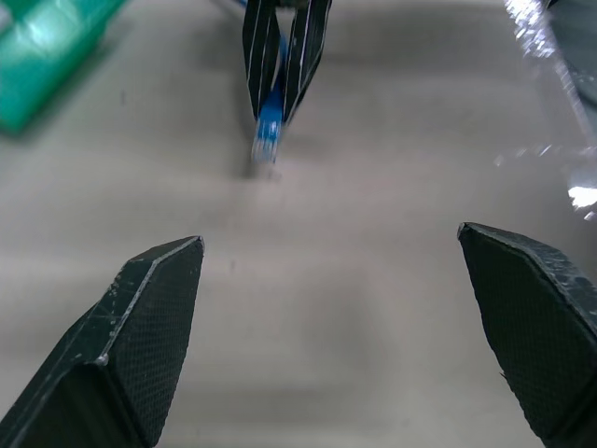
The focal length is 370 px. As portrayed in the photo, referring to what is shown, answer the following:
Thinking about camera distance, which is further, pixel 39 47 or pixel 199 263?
pixel 39 47

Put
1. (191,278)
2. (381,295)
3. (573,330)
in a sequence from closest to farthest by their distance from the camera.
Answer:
1. (573,330)
2. (191,278)
3. (381,295)

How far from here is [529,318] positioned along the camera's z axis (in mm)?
71

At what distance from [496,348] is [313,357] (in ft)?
0.203

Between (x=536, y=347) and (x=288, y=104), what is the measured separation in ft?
0.451

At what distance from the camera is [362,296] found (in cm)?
14.0

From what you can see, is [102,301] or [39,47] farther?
[39,47]

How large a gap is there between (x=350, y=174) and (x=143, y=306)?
0.131 m

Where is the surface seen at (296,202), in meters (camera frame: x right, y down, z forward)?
(-0.001, -0.011, 0.170)

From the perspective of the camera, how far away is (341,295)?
0.466 feet

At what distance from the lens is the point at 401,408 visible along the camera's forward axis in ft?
0.366

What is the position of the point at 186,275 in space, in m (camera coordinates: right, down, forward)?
(-0.027, 0.012, 0.088)

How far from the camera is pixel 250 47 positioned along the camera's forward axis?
0.170 metres

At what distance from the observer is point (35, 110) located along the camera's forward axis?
7.96 inches

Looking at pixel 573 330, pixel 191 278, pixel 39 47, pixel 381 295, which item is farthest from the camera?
pixel 39 47

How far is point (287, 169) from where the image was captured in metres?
0.181

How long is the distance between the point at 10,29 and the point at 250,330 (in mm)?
200

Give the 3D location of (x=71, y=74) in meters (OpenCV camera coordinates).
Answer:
(-0.139, -0.093, 0.222)

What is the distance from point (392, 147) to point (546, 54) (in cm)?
15.0

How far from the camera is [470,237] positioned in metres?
0.094

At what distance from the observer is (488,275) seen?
0.086 metres

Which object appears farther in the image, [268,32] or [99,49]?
[99,49]
